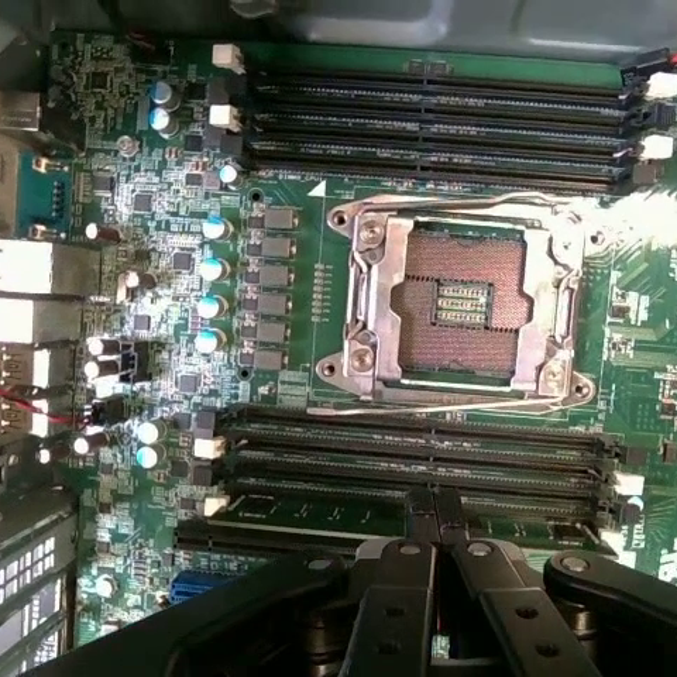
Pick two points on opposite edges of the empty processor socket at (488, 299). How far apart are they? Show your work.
Real size ≈ 8.1 cm
Edges: (351, 290), (577, 305)
Apparent size = √((577 − 351)² + (305 − 290)²) = 226 px
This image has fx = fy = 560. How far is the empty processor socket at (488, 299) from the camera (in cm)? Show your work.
Depth = focal length × real size / apparent size = 560 × 8.1 / 226 = 20.1 cm
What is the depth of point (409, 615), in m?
0.082
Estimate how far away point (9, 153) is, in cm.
19.1
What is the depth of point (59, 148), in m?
0.203
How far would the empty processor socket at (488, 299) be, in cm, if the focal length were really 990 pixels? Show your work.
Depth = focal length × real size / apparent size = 990 × 8.1 / 226 = 35.5 cm
